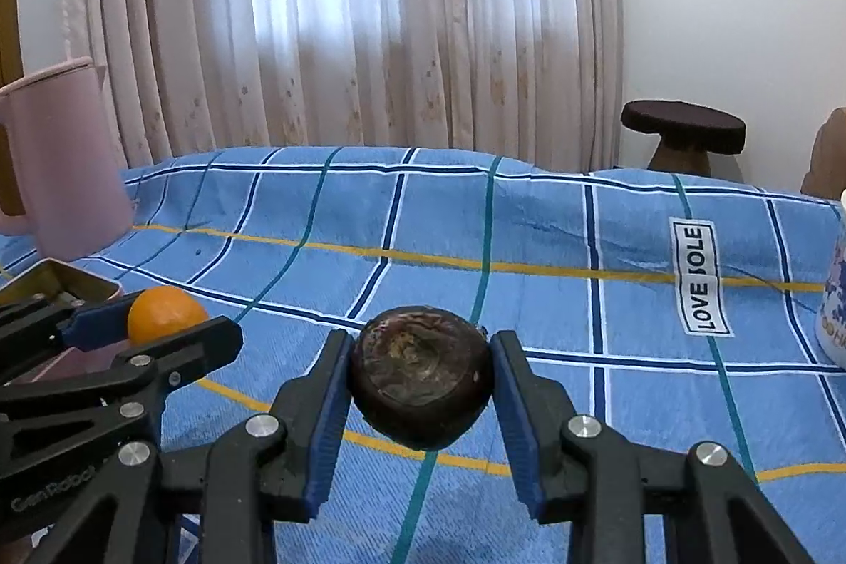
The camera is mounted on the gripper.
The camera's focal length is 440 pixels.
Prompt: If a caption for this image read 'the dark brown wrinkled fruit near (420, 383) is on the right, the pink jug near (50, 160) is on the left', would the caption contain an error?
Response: No.

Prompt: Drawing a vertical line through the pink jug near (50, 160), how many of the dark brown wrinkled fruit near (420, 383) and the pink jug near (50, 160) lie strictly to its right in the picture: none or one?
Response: One.

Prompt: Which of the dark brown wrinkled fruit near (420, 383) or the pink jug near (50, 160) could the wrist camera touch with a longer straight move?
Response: The pink jug.

